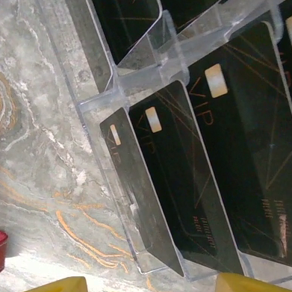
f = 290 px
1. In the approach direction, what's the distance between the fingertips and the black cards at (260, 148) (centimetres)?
2.7 cm
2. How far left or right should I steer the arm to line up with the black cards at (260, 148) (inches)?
Right: 1.5 in
